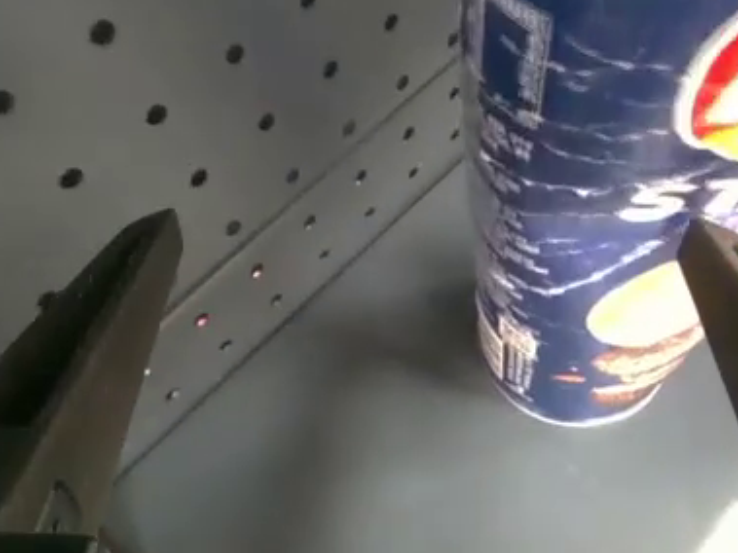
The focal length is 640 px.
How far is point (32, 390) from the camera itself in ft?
0.28

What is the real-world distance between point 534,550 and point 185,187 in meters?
0.16

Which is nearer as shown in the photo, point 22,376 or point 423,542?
point 22,376

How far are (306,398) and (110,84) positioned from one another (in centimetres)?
13.5

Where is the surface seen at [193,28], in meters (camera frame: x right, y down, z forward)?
(-0.043, -0.062, 0.159)

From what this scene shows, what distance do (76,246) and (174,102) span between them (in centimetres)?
4.7

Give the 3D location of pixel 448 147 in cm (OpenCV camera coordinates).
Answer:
(3.5, -5.6, 27.7)

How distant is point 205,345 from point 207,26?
0.378ft

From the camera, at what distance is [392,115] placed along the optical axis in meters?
0.24

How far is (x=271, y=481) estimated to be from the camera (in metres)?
0.23

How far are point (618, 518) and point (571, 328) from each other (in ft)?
0.31

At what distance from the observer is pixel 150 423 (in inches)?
9.31

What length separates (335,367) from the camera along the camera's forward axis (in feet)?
0.82

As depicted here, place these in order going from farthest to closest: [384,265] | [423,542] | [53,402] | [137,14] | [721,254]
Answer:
[384,265] → [423,542] → [137,14] → [721,254] → [53,402]

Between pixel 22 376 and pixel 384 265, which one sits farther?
pixel 384 265

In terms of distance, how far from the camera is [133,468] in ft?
0.80

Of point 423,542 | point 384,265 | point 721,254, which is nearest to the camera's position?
point 721,254

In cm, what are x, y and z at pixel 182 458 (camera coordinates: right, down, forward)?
(-7.0, 6.8, 24.1)

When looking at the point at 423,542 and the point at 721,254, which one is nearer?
the point at 721,254

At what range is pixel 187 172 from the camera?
7.25 inches

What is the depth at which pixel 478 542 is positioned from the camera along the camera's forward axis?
0.694 ft

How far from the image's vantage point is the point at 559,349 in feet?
0.54

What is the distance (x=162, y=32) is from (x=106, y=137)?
3.0cm
